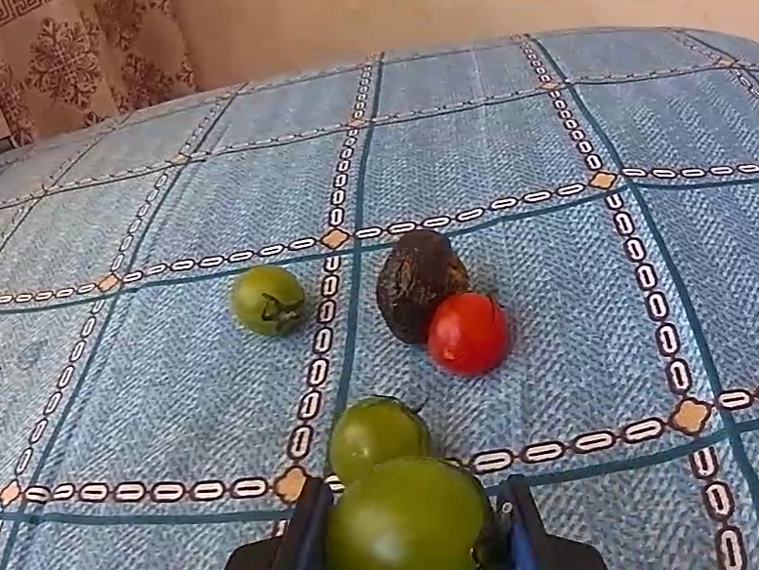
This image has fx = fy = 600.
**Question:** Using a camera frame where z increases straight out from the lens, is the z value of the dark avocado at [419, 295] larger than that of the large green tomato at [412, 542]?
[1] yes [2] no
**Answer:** [1] yes

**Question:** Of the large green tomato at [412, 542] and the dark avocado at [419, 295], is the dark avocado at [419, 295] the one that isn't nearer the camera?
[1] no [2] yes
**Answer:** [2] yes

